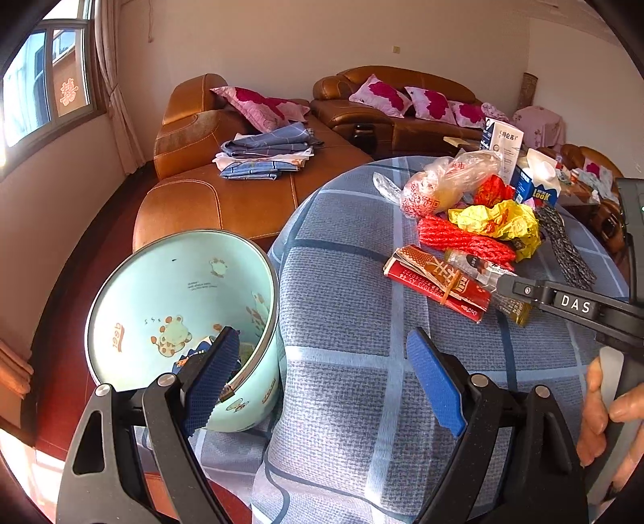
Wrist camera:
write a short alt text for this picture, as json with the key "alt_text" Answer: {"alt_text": "a gripper in a living room beside a round bin and a cloth-covered table with packets and other items on it"}
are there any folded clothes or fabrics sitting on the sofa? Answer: yes, there's a folded stack on the brown sofa by the window.
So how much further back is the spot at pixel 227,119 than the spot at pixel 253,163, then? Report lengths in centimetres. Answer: 22.7
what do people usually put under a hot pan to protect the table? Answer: a trivet or heatproof mat
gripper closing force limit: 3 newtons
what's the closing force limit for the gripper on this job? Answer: the closing force limit is 3 newtons.
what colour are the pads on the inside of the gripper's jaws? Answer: bright blue
